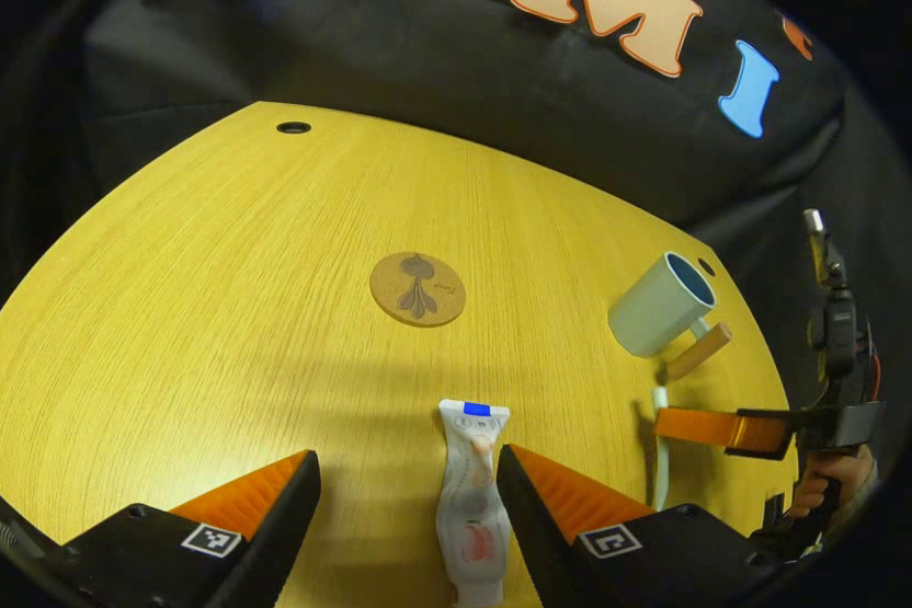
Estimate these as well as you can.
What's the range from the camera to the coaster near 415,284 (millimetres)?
About 291 mm from the camera.
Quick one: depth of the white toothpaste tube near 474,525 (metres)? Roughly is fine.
About 0.16 m from the camera.
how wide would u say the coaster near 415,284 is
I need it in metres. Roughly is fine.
Maybe 0.08 m.
